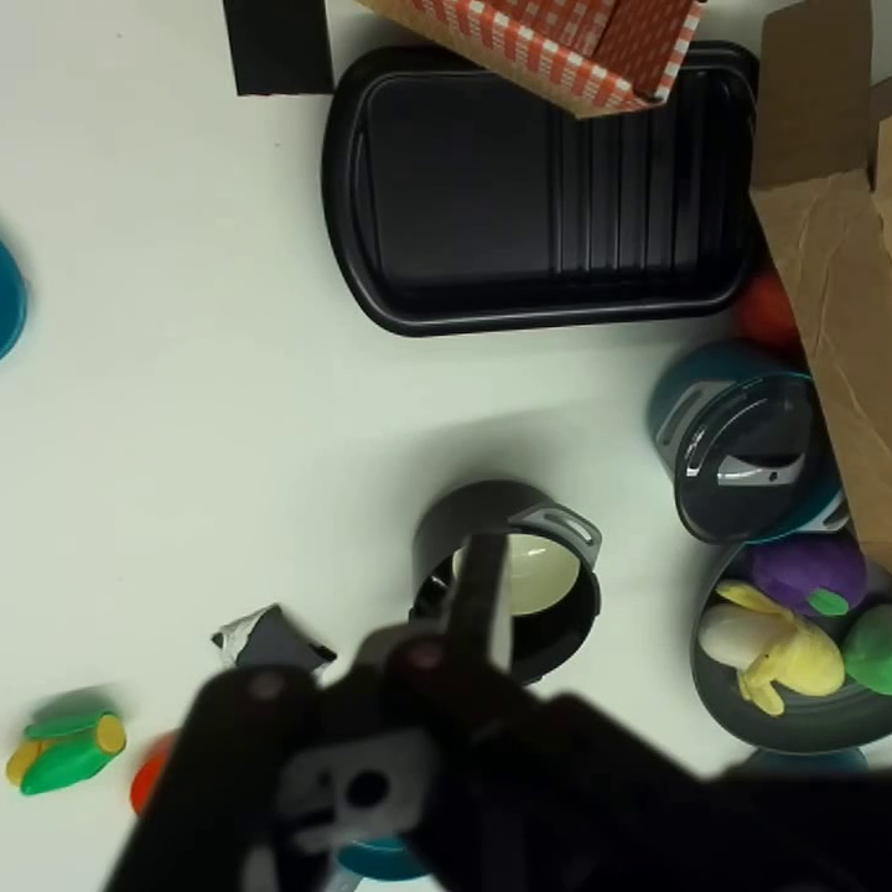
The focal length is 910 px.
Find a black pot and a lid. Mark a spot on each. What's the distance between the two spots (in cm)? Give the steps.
Black pot: at (497, 506), depth ≈ 55.6 cm
Lid: at (755, 475), depth ≈ 51.2 cm
Difference across the image ≈ 15.0 cm
Depth difference = 55.6 - 51.2 = 4.4 cm
Total distance = √(difference across the image² + depth difference²) = √(15.0² + 4.4²) = 15.6 cm
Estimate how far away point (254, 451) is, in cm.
55.8
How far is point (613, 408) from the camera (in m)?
0.59
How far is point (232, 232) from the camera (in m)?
0.50
